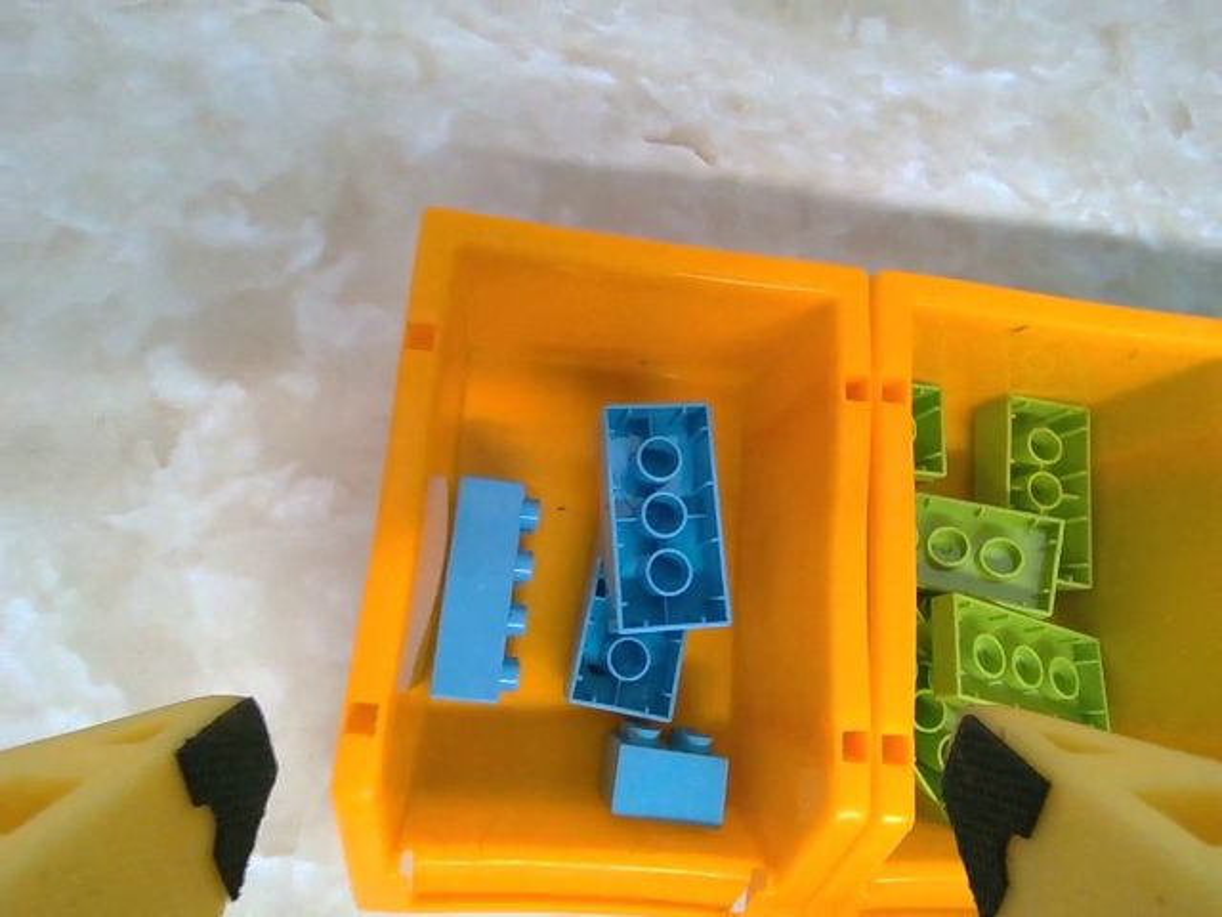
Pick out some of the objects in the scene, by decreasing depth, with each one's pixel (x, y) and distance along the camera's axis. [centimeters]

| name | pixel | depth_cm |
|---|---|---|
| green toy brick | [1030, 453] | 25.7 |
| green toy brick | [928, 417] | 25.6 |
| orange plastic bin | [516, 337] | 24.3 |
| green toy brick | [1007, 556] | 24.3 |
| orange plastic bin | [1150, 383] | 24.0 |
| green toy brick | [984, 652] | 23.3 |
| blue toy brick | [636, 675] | 22.4 |
| blue toy brick | [485, 560] | 21.8 |
| blue toy brick | [665, 560] | 21.6 |
| blue toy brick | [684, 782] | 21.1 |

